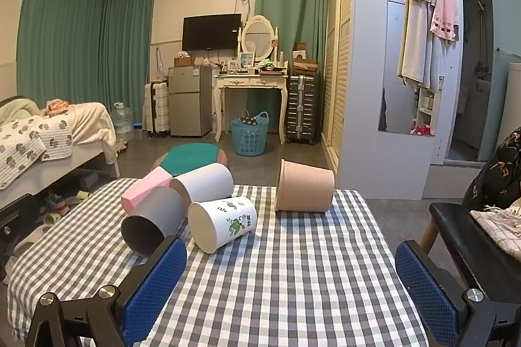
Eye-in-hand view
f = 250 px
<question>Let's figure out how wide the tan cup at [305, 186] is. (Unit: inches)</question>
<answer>3.6 in</answer>
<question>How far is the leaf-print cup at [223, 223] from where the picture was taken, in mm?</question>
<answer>302 mm</answer>
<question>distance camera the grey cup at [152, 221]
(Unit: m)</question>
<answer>0.268 m</answer>
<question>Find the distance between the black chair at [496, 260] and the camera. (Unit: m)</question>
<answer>0.355 m</answer>
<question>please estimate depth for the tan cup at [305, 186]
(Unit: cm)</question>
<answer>38.7 cm</answer>
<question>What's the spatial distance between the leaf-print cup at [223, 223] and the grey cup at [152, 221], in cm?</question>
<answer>9.1 cm</answer>
